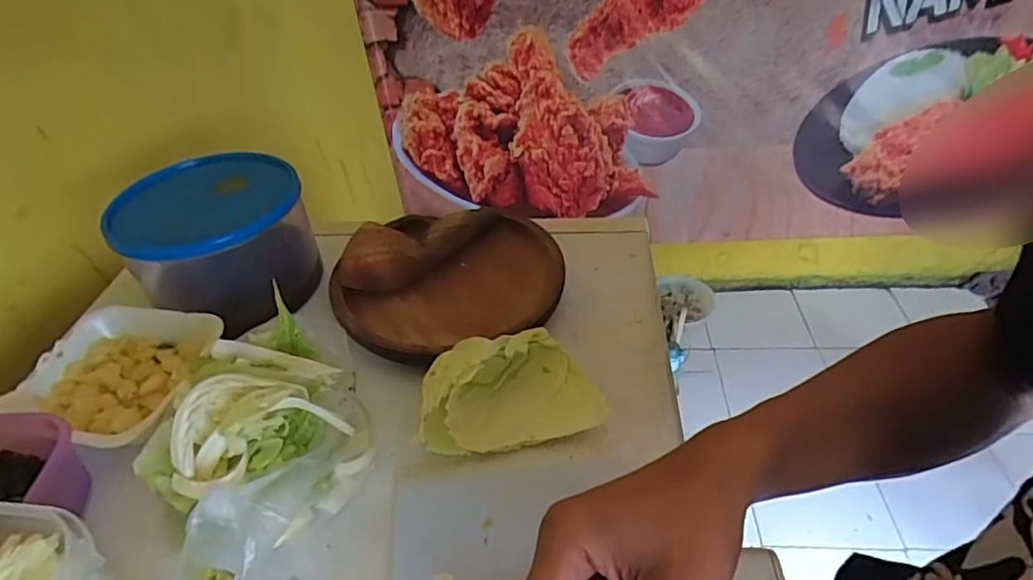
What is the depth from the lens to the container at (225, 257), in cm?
50.1
